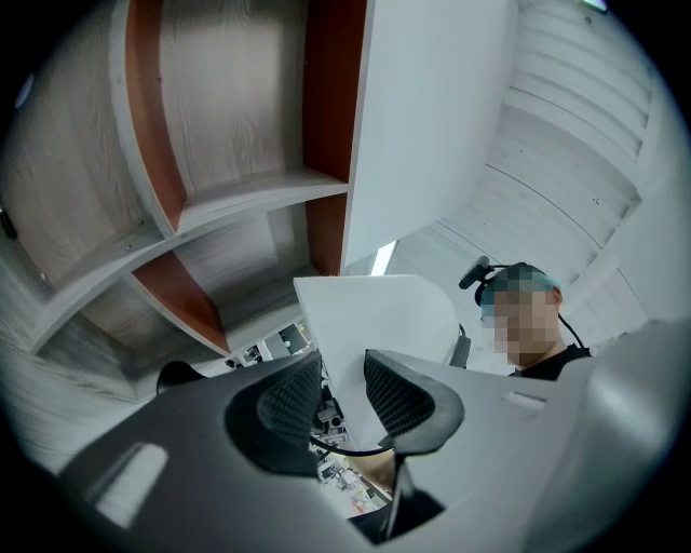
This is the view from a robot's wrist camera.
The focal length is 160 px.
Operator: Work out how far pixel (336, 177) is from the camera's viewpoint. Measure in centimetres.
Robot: 20.7 cm.
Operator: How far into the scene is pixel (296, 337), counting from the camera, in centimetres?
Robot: 233.0 cm.
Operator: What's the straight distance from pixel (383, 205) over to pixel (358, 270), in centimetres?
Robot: 272.9 cm.
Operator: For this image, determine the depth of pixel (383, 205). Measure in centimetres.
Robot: 50.2 cm.
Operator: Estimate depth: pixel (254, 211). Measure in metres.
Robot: 0.148 m.
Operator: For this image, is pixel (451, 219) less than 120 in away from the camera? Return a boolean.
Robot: True
